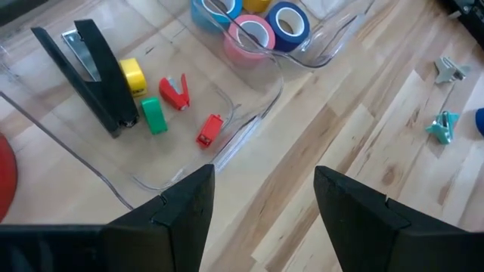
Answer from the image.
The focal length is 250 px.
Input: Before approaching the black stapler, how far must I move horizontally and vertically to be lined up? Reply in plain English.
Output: Translate 160 millimetres left and 34 millimetres up.
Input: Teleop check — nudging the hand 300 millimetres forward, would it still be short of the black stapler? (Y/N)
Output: N
